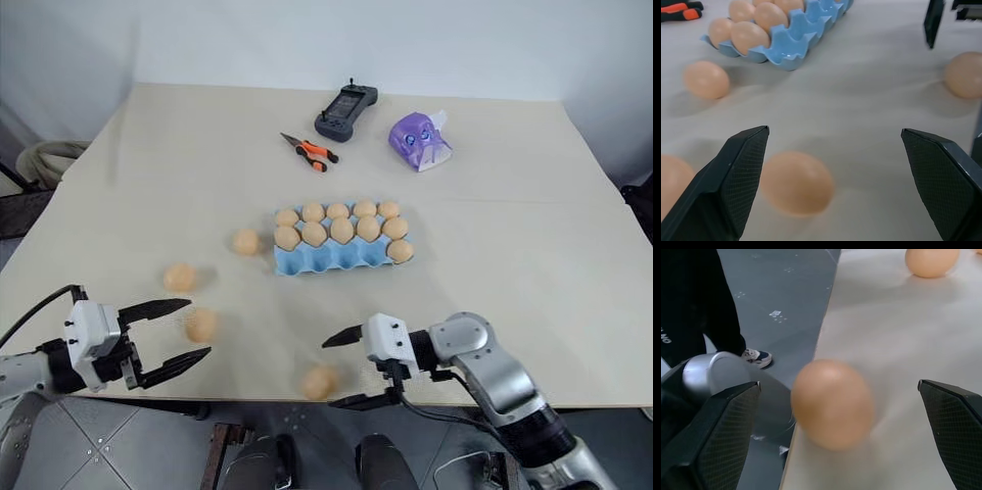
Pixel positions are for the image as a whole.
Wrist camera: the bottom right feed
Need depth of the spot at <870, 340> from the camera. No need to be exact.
18 cm
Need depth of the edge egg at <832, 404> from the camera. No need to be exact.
12 cm
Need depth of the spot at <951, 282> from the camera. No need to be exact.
22 cm
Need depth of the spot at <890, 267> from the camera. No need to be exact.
25 cm
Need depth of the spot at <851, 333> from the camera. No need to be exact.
19 cm
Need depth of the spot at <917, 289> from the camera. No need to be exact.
21 cm
